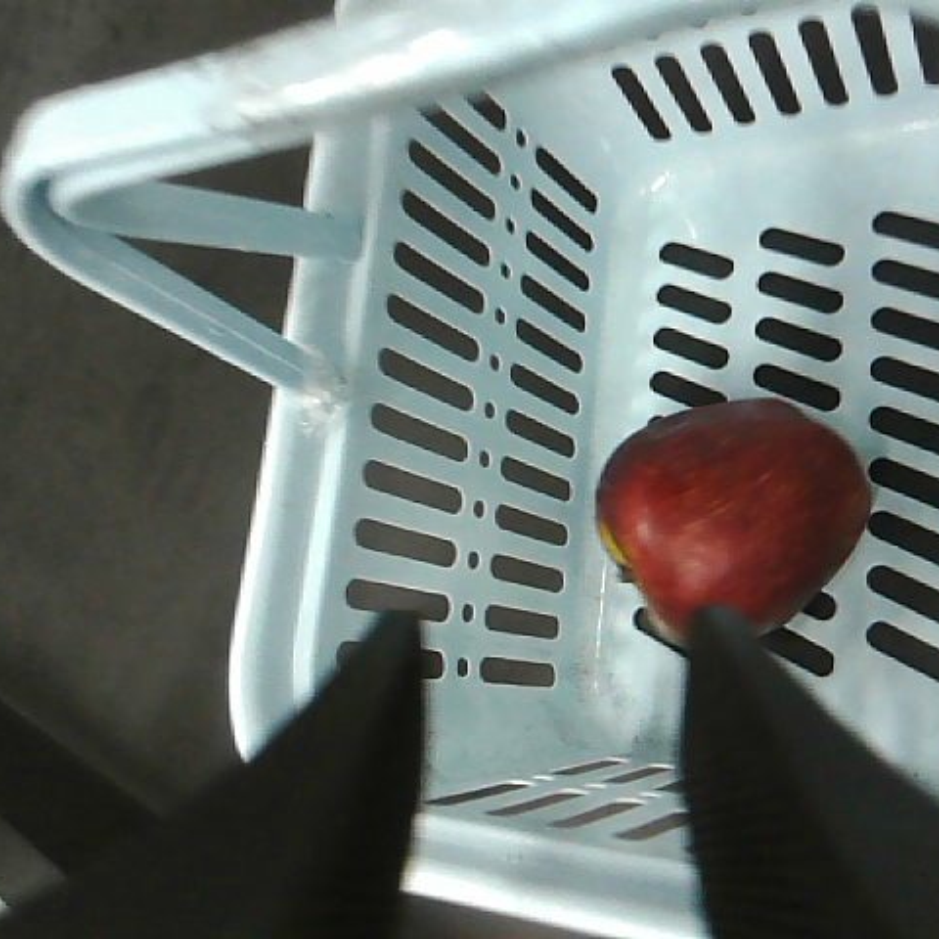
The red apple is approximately 8 centimeters in width.
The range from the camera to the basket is 36 centimeters.
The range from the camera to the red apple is 28 centimeters.
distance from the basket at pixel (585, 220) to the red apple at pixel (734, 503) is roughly 14 centimeters
